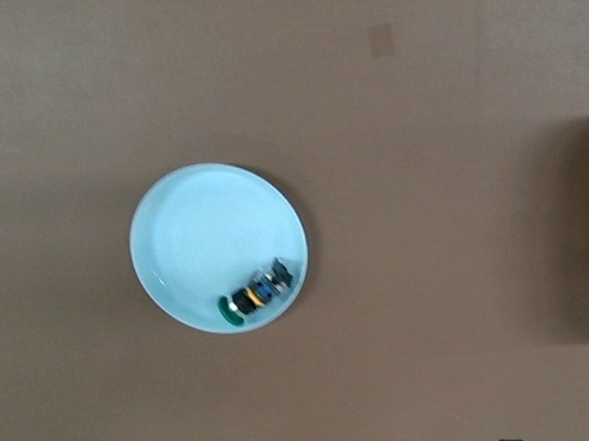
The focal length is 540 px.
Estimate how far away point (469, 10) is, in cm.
52.4
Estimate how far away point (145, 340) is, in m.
0.615
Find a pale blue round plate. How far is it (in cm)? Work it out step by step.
Position in the image: (212, 226)
Opposite edges: (154, 184), (282, 312)
Size in the image = √((282 − 154)² + (312 − 184)²) = 181 px
Real size ≈ 18.8 cm
Distance from the camera = focal length × real size ÷ size in the image = 540 × 18.8 ÷ 181 = 56.1 cm
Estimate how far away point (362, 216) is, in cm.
57.9
